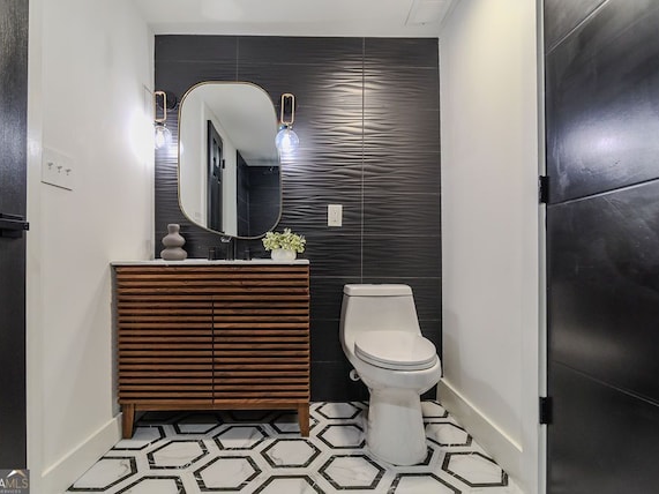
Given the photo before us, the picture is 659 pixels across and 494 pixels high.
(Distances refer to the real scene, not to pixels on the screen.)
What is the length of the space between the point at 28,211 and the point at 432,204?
6.28 feet

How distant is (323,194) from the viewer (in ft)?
6.73

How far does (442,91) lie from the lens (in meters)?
2.06

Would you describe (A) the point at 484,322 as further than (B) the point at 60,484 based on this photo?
Yes

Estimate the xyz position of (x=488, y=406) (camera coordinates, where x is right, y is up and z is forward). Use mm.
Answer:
(712, -716, 1499)

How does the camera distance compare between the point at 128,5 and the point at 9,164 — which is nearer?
the point at 9,164

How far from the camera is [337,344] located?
2.04 meters

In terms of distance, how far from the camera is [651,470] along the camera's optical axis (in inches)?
31.9

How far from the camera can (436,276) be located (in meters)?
2.08

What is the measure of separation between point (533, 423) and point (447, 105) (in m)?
1.68

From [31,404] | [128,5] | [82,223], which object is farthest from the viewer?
[128,5]

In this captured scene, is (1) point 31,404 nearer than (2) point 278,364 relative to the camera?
Yes

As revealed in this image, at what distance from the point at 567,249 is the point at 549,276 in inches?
4.8

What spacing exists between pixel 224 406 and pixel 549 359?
4.50 feet

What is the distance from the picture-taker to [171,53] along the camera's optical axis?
2.02 metres

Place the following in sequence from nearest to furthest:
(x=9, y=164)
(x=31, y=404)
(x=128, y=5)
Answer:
(x=9, y=164), (x=31, y=404), (x=128, y=5)

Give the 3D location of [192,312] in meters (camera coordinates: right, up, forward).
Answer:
(-0.65, -0.31, 1.57)

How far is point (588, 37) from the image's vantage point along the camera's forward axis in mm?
985

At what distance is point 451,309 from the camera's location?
6.40 ft

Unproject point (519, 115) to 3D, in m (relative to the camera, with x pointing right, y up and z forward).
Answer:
(0.74, 0.51, 1.30)

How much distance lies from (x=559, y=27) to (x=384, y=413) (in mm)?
1560

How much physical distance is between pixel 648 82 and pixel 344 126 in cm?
147

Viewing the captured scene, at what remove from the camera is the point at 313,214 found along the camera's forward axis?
6.72 ft
